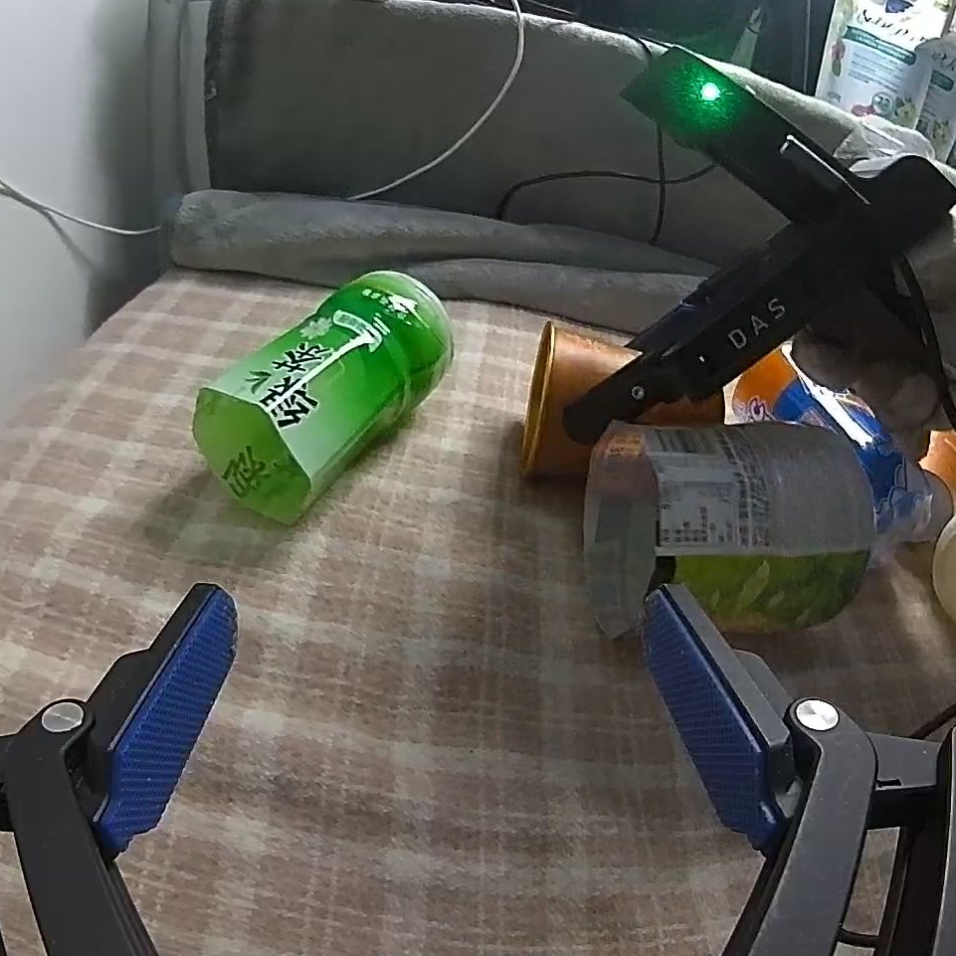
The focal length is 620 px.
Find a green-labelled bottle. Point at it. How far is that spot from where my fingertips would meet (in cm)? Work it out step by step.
Where the fingertips would meet: pixel (439, 587), depth ≈ 13.1 cm
Green-labelled bottle: pixel (288, 418), depth ≈ 20.8 cm
Ahead = object depth − fingertip depth = 20.8 − 13.1 = 7.7 cm
Right of the fingertips ≈ -5.2 cm
Down from the fingertips ≈ -3.8 cm
Straight-line distance = √(ahead² + right² + down²) = √(7.7² + (-5.2)² + (-3.8)²) = 10.0 cm
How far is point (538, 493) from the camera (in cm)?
27.2
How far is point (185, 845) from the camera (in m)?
0.134
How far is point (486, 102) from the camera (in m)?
0.367
